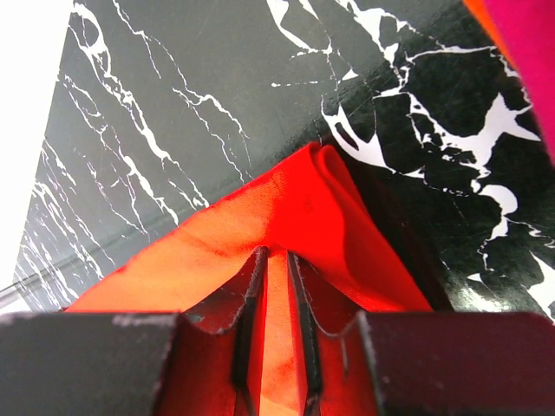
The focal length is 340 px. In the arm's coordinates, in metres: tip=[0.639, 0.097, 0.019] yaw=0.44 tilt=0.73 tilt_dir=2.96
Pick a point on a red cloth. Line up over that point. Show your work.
Red cloth: at (303, 208)
Going straight down, the gripper lands at: (279, 253)
Error right in the picture ~ 0.012 m
Error up in the picture ~ 0.026 m
Picture right, in the arm's axes = (cos(yaw), sin(yaw)) = (cos(0.44), sin(0.44)) = (0.905, 0.426)
Picture up, in the arm's axes = (-sin(yaw), cos(yaw)) = (-0.426, 0.905)
Move = error right * picture right + error up * picture up = 0.012 * (0.905, 0.426) + 0.026 * (-0.426, 0.905) = (0.000, 0.029) m
Target = tip + move = (0.639, 0.097) + (0.000, 0.029) = (0.639, 0.126) m
Length of the move = sqrt(0.000**2 + 0.029**2) = 0.029 m
Lined up before moving (within 0.02 m)? 0.029 >= 0.02, so no
